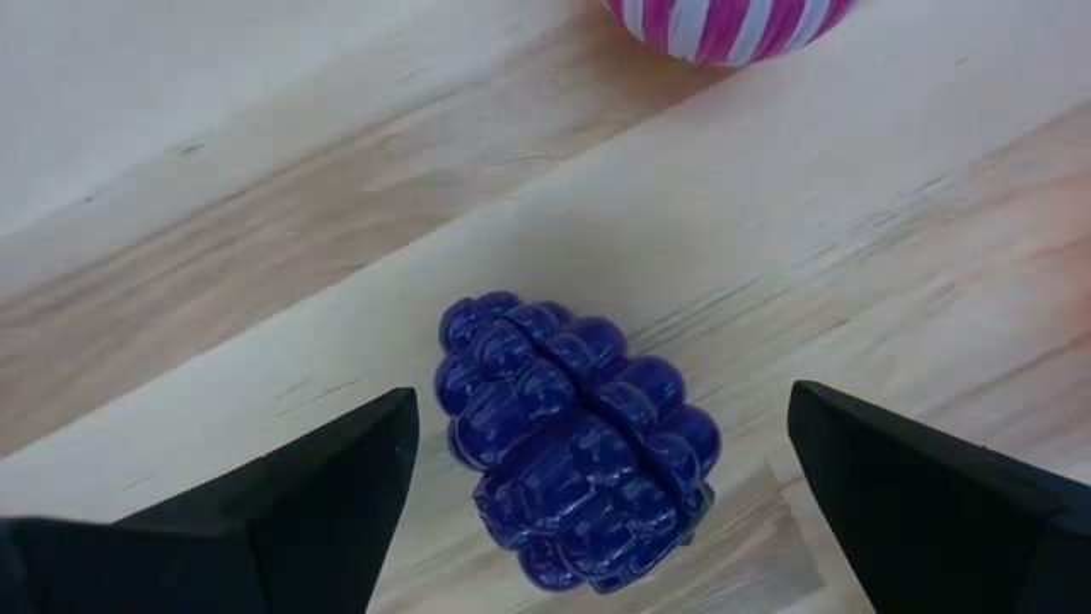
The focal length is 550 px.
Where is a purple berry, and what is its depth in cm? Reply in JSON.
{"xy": [577, 447], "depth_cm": 9.6}
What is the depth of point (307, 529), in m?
0.068
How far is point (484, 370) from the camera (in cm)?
10.3
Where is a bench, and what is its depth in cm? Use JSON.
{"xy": [224, 256], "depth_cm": 12.9}
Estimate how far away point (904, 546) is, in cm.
7.6
